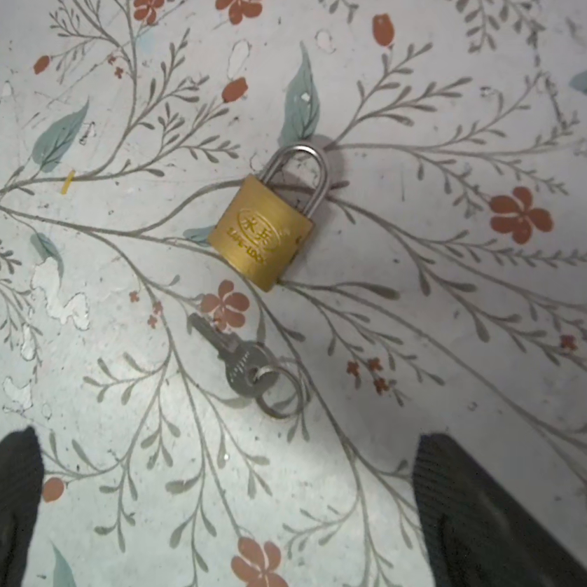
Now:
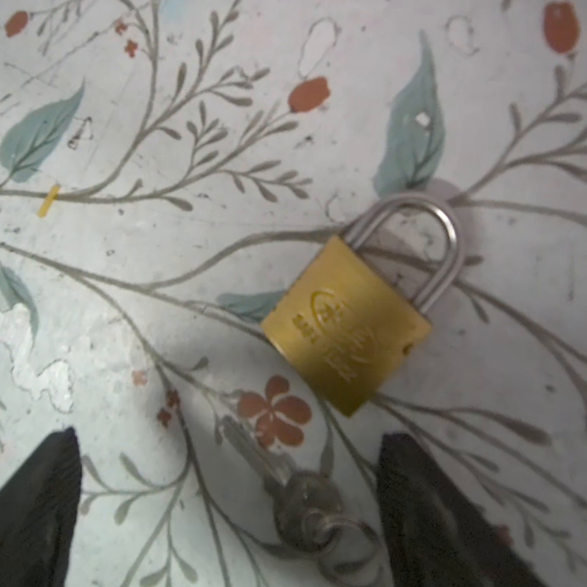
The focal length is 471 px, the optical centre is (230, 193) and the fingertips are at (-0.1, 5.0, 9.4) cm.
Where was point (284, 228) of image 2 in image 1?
[224, 179]
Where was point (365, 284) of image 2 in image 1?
[271, 202]
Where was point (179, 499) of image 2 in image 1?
[165, 378]
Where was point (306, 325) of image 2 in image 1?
[235, 234]
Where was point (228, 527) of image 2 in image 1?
[199, 392]
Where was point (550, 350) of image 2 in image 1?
[393, 236]
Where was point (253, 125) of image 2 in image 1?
[201, 114]
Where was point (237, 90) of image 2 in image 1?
[189, 92]
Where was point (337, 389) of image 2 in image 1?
[258, 274]
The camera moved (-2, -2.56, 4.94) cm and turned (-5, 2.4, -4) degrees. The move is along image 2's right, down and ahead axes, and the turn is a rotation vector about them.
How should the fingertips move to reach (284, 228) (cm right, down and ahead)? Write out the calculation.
Same point in image 1: (224, 179)
Lens distortion: small
Without the rotation = (224, 179) rotated by (5, -2.4, 4) degrees = (207, 137)
Disparity in y = 137 − 228 = -91 px
Pixels from centre = 137 − 193 = -56 px
Depth = (focal length × move down − pixels from centre × move ahead) / disparity = (471 × (-2.56) − (-56) × 4.94) / (-91) = (-1205.76 − (-276.64)) / (-91) = -929.12 / (-91) = 10.2 cm
Right of the camera = (x − centre x) × depth / focal length = (284 − 230) × 10.2 / 471 = 1.2 cm
Down from the camera = (y − centre y) × depth / focal length = (228 − 193) × 10.2 / 471 = 0.8 cm
From the fingertips = (right, down, depth) − fingertips = (1.2, 0.8, 10.2) − (-0.1, 5.0, 9.4) = (1.3, -4.2, 0.8) cm
Between the fingers? no
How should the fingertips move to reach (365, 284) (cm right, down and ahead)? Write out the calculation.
Same point in image 1: (271, 202)
Lens distortion: small
Without the rotation = (271, 202) rotated by (5, -2.4, 4) degrees = (252, 163)
Disparity in y = 163 − 284 = -121 px
Pixels from centre = 163 − 193 = -30 px
Depth = (focal length × move down − pixels from centre × move ahead) / disparity = (471 × (-2.56) − (-30) × 4.94) / (-121) = (-1205.76 − (-148.2)) / (-121) = -1057.56 / (-121) = 8.7 cm
Right of the camera = (x − centre x) × depth / focal length = (365 − 230) × 8.7 / 471 = 2.5 cm
Down from the camera = (y − centre y) × depth / focal length = (284 − 193) × 8.7 / 471 = 1.7 cm
From the fingertips = (right, down, depth) − fingertips = (2.5, 1.7, 8.7) − (-0.1, 5.0, 9.4) = (2.6, -3.3, -0.7) cm
Between the fingers? no
